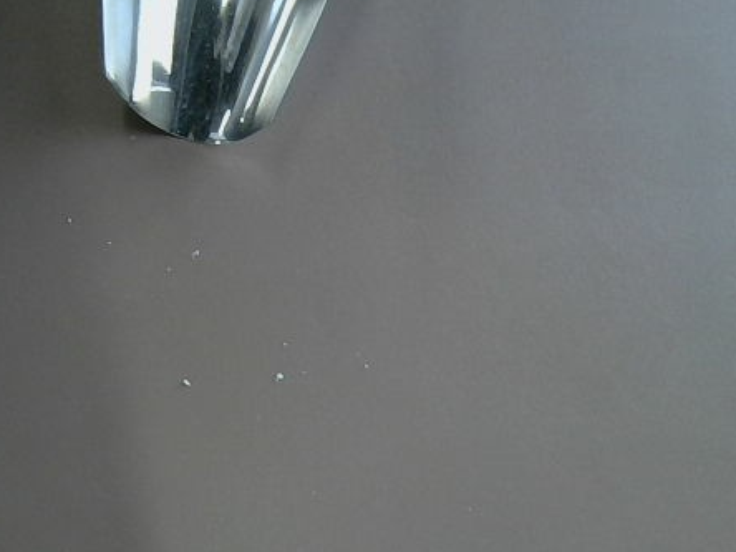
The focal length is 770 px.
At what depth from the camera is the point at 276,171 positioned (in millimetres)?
327

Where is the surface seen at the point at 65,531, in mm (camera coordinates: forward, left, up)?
(318, 130, -110)

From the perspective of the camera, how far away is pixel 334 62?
1.083ft

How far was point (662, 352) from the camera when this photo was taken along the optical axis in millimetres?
352

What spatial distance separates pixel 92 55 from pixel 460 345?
0.198 m

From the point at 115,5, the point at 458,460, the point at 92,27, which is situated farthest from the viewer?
the point at 458,460

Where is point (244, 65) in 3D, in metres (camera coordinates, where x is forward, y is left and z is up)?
(0.304, 0.049, 0.083)

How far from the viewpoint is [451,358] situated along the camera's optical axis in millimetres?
339

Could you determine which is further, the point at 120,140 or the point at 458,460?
the point at 458,460

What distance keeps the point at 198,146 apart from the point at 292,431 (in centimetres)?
12.9

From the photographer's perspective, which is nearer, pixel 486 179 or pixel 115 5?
pixel 115 5

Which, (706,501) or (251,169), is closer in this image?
(251,169)

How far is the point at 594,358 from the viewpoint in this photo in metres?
0.348

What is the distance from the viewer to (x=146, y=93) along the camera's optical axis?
0.304 meters

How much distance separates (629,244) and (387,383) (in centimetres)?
12.4

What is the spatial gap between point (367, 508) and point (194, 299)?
0.119 m

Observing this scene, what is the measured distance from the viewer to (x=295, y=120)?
328 mm

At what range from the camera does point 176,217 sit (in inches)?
12.67

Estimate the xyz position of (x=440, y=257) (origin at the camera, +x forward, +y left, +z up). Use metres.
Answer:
(0.337, -0.031, 0.008)

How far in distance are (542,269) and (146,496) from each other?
199 mm

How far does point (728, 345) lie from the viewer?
1.169ft

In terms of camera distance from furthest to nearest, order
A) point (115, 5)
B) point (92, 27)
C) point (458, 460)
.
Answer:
point (458, 460) > point (92, 27) > point (115, 5)

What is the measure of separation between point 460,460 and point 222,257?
13.7 centimetres
